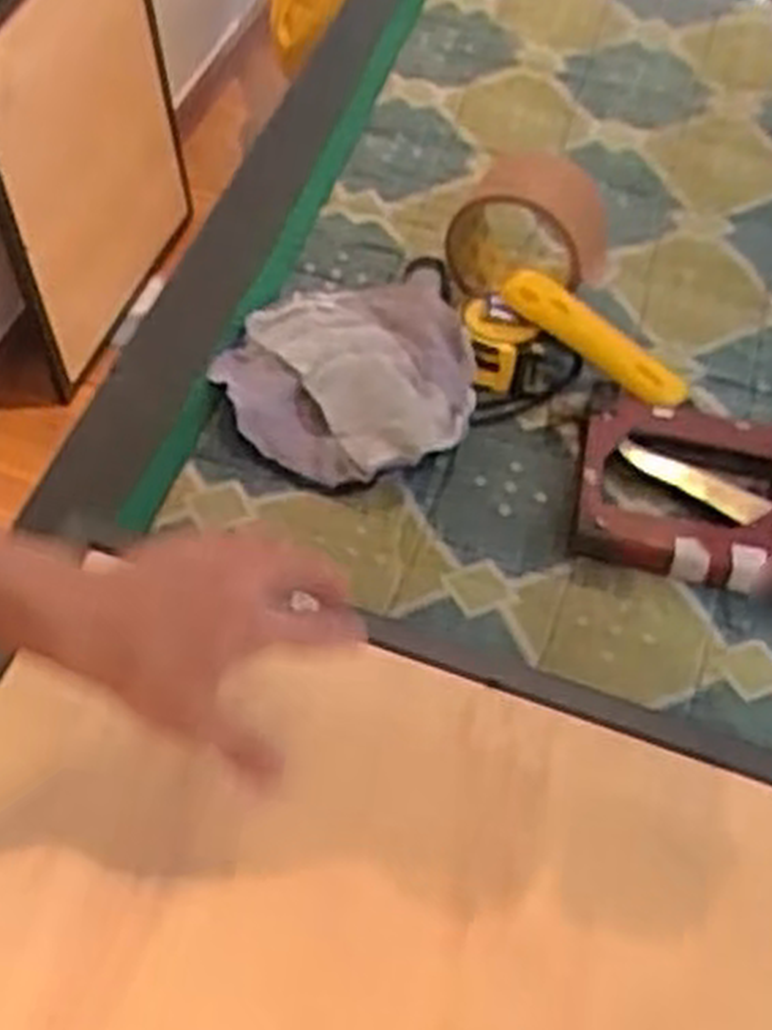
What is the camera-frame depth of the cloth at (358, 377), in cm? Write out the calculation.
Edge pixels: (235, 428), (465, 333)
Physical span parallel to the image plane ≈ 15.1 cm
Apparent span = √((465 − 235)² + (428 − 333)²) = 249 px
Focal length ≈ 1230 px
Depth = focal length × physical span ÷ apparent span = 1230 × 15.1 ÷ 249 = 74.6 cm
